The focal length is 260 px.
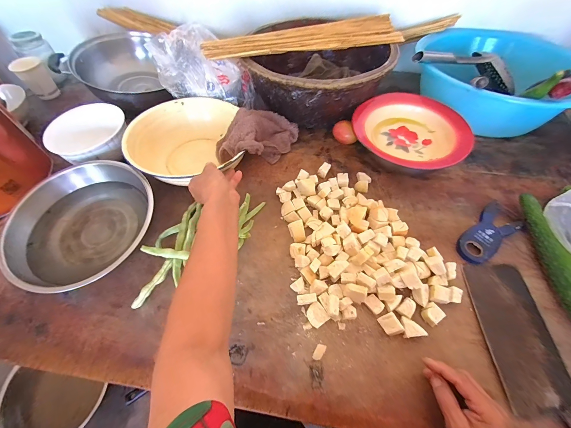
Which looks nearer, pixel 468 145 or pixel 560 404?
pixel 560 404

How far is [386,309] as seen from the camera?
42.4cm

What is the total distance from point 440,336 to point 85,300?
57.7 centimetres

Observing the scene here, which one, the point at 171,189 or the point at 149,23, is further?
the point at 149,23

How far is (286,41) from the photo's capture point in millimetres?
568

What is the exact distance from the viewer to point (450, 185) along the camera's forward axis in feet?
1.782

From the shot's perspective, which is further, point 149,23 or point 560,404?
point 149,23

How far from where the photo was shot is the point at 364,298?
0.419m

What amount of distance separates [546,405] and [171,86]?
2.787 feet

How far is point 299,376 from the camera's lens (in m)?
0.382

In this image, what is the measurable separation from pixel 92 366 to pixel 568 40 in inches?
56.95

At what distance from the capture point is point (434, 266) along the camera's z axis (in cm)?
42.9

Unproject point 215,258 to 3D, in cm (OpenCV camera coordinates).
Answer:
(-9.0, 5.7, 33.3)

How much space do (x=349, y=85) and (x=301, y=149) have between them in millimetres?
169

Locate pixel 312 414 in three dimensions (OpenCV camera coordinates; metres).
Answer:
(0.038, 0.279, 0.361)

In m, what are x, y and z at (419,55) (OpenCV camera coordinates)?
(0.292, -0.346, 0.566)

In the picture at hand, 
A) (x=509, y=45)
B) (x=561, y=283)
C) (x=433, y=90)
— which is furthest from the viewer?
(x=509, y=45)

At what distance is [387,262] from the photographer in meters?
0.438

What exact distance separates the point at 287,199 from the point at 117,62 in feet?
1.855

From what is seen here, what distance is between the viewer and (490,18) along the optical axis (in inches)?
39.62

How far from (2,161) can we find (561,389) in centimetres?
96.3

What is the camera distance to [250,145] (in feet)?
1.646

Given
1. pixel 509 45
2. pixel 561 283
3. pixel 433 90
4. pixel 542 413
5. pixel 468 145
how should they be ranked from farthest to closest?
pixel 509 45 > pixel 433 90 > pixel 468 145 > pixel 561 283 > pixel 542 413
